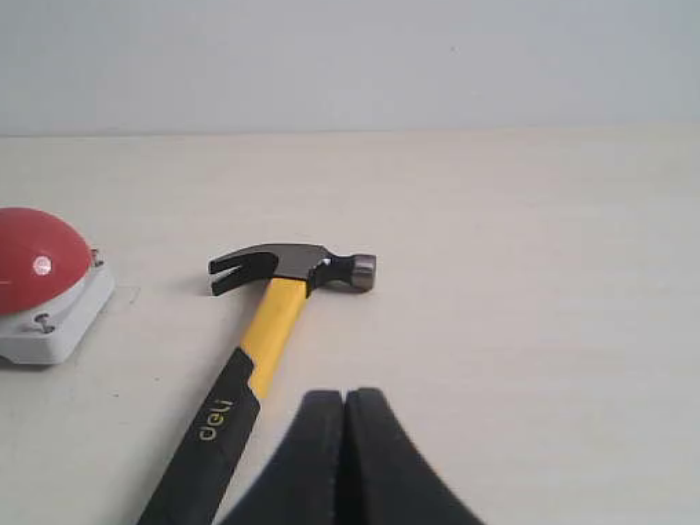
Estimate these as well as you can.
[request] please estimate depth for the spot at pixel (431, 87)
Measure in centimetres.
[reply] approx. 67.2 cm
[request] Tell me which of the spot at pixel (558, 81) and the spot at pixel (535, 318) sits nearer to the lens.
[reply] the spot at pixel (535, 318)
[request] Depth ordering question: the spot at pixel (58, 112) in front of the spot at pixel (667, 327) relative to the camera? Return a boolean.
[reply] false
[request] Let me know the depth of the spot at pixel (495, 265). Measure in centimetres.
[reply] approx. 48.9 cm
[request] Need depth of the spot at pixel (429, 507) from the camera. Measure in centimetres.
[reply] approx. 8.0 cm
